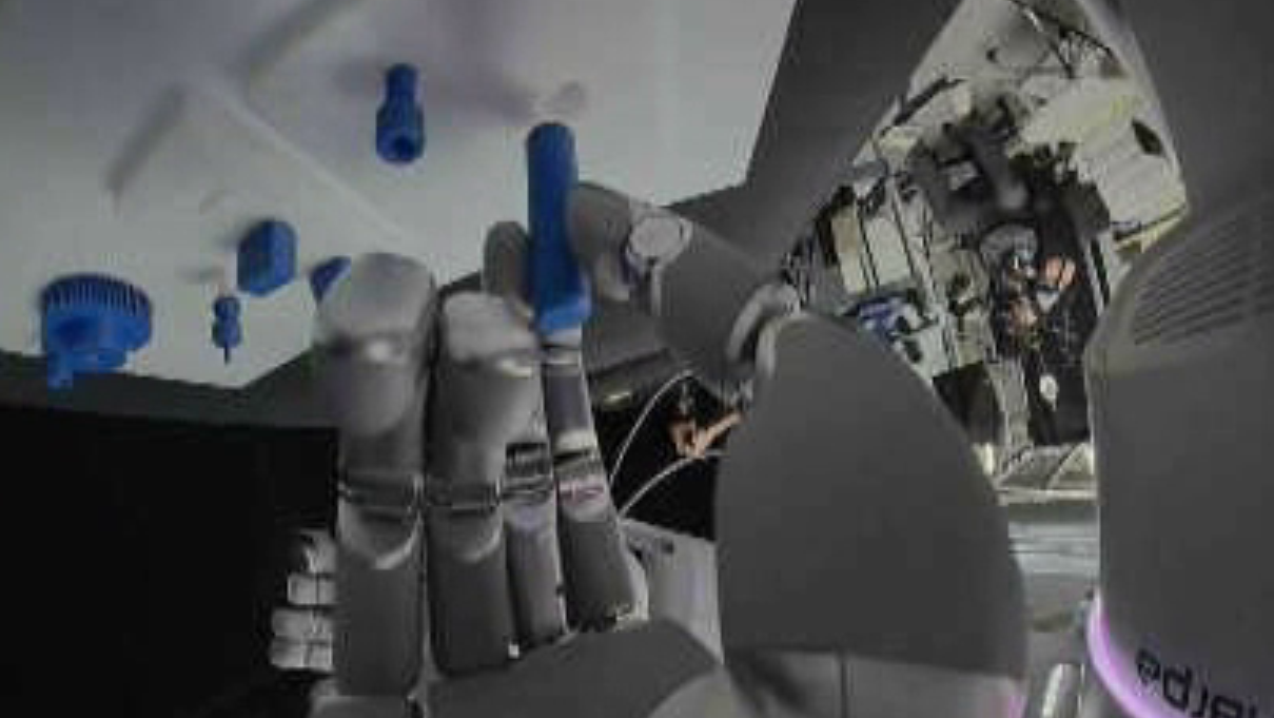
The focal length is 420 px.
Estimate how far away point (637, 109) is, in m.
0.15
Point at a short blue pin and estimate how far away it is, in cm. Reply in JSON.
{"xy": [396, 112], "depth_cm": 8.6}
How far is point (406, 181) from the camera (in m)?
0.14
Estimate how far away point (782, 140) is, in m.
0.20
